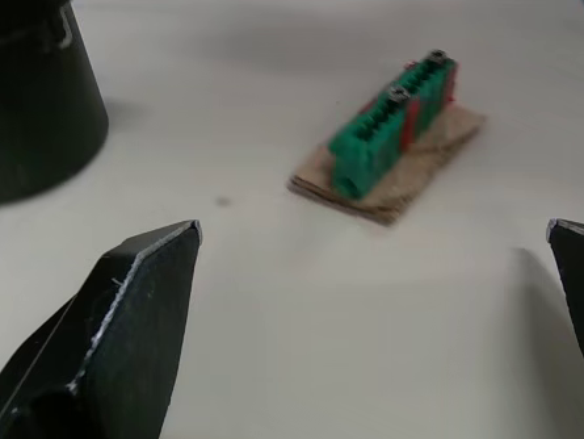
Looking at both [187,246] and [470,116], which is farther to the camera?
[470,116]

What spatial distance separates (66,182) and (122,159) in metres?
0.01

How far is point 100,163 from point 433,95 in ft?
0.27

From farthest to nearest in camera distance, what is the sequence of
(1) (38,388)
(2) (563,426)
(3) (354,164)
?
(3) (354,164) → (2) (563,426) → (1) (38,388)

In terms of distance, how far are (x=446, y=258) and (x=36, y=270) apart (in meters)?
0.08

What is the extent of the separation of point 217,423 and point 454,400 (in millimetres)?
39

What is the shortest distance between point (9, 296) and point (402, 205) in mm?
80

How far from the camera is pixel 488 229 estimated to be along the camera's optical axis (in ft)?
0.36

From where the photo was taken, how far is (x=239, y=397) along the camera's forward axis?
0.09 meters

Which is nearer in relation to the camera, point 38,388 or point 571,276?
point 38,388

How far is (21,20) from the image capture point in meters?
0.10

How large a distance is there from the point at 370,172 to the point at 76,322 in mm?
69

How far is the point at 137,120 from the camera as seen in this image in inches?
5.39

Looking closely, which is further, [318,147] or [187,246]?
[318,147]

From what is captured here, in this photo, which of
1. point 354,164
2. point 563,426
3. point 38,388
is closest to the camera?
point 38,388

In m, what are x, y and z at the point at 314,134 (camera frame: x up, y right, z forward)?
(0.022, 0.006, 0.132)

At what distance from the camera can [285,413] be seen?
0.278 feet

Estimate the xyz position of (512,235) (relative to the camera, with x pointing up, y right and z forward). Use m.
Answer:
(-0.003, 0.047, 0.108)

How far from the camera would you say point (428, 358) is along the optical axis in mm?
91

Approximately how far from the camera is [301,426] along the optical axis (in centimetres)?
8.3

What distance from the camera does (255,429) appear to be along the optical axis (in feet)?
0.27

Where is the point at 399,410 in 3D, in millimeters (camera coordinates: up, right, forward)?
(-31, 18, 85)

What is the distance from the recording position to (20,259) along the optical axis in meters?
0.11
